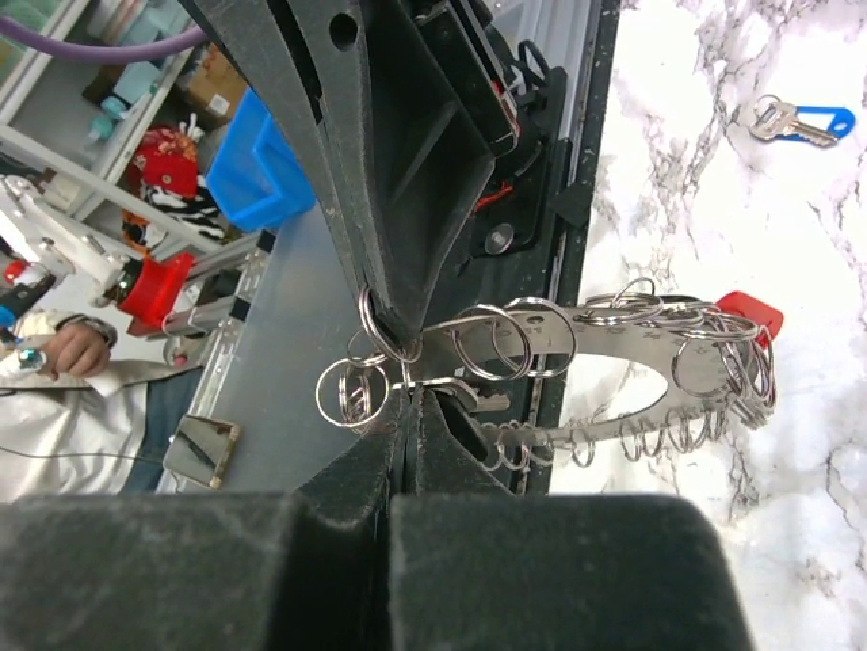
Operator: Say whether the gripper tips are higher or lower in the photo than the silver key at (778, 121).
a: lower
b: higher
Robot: a: lower
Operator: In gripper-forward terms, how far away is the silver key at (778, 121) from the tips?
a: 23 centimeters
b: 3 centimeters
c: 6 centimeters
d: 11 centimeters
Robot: a: 23 centimeters
